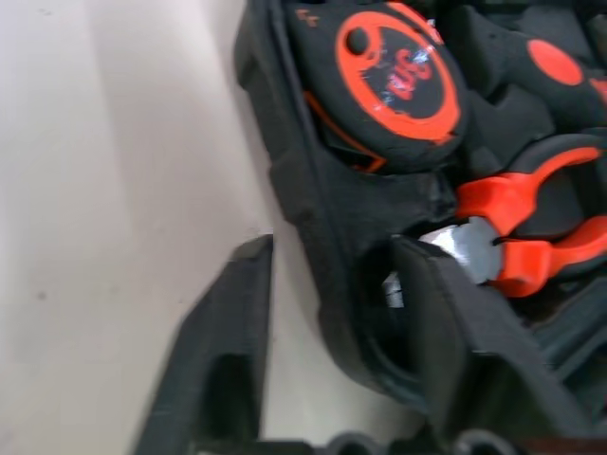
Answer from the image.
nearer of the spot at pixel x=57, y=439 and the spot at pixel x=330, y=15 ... spot at pixel x=57, y=439
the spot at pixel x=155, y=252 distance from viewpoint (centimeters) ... 10.1
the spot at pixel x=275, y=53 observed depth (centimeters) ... 9.9
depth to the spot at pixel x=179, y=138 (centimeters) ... 11.2
